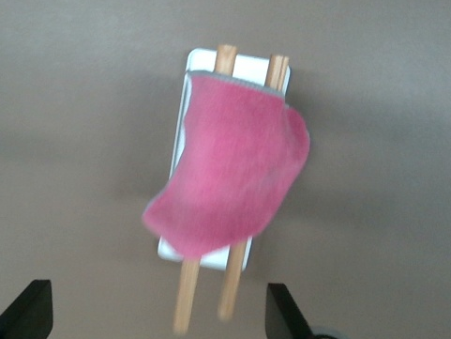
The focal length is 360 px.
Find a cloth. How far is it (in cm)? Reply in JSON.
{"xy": [246, 152], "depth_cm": 27.6}
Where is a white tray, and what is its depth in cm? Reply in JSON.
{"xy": [249, 68], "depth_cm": 37.3}
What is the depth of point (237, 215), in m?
0.297
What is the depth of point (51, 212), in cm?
44.4
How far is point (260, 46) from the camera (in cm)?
37.7
